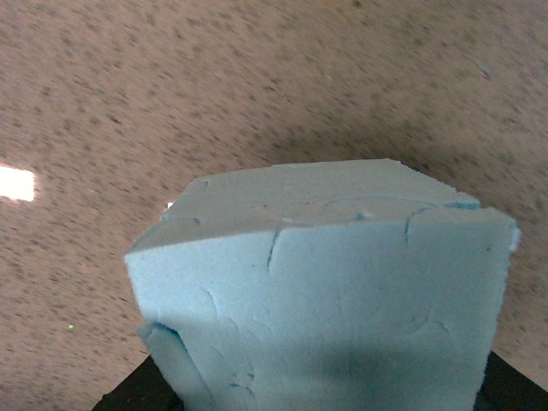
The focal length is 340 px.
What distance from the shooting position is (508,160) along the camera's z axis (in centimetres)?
14.2

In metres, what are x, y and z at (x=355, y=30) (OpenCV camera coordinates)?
(0.033, -0.074, 0.139)

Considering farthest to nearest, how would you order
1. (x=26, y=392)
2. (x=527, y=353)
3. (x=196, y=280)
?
1. (x=26, y=392)
2. (x=527, y=353)
3. (x=196, y=280)

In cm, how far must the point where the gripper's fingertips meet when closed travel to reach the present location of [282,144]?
7.1

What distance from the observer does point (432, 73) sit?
13.9 centimetres

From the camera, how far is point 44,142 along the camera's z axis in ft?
0.516

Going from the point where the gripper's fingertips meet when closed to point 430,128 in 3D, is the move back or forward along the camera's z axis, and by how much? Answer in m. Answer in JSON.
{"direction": "forward", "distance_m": 0.042}

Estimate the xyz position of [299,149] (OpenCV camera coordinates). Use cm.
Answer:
(1.1, -2.6, 14.9)

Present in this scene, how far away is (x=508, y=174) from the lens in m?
0.143

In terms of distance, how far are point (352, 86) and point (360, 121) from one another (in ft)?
0.048

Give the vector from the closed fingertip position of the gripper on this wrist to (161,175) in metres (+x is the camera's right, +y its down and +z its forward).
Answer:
(-0.060, -0.038, 0.056)

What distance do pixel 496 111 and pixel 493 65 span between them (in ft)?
0.060

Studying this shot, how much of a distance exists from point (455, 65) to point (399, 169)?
0.271 ft

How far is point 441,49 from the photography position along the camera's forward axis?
0.137m

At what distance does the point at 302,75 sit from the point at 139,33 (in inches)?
2.88

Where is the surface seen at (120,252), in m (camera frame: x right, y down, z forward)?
(-0.075, 0.021, 0.164)

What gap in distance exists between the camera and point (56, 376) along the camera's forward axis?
0.593 feet

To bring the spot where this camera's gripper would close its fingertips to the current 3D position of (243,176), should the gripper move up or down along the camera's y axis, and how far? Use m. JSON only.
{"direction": "up", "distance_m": 0.031}

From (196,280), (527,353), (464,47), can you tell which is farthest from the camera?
(527,353)

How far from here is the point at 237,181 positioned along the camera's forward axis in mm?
88

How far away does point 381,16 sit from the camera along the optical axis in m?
0.137

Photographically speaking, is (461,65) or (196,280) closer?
(196,280)

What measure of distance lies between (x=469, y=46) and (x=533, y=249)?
9.1 centimetres

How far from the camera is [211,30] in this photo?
144 millimetres

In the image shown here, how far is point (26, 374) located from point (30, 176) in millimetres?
108

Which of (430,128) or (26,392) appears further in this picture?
(26,392)
